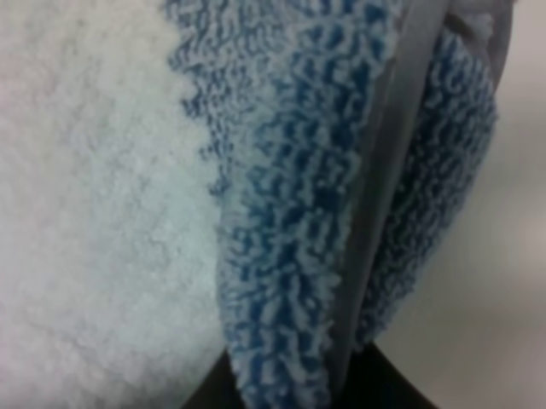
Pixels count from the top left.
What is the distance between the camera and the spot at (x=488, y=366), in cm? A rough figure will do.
Roughly 24 cm.
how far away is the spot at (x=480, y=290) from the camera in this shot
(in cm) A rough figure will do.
22 cm or so.
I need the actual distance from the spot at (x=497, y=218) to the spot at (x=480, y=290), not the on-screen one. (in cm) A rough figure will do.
It's about 3 cm.
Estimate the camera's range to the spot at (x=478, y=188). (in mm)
I'd say 208 mm.
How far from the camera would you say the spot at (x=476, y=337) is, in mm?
Roughly 231 mm.
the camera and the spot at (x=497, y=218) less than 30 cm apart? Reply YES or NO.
YES
